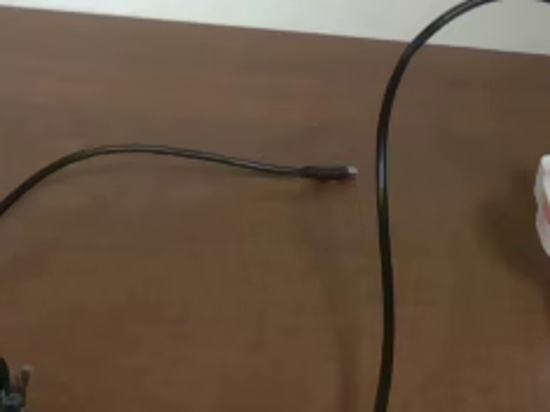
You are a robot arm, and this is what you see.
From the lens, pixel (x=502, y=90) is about 547 mm away.
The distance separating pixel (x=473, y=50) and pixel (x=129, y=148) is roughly 302 mm.
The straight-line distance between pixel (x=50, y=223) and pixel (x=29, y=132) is 96 mm.
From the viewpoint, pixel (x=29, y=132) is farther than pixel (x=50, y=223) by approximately 72 mm.
